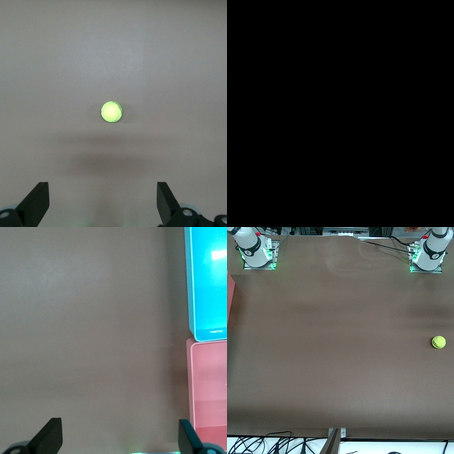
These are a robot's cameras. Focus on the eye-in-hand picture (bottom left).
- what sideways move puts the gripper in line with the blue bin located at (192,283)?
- Right 14.4 centimeters
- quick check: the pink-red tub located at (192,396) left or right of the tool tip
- Right
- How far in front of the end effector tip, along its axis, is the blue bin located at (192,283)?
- Approx. 31.0 centimeters
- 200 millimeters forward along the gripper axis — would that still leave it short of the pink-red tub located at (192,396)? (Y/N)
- Y
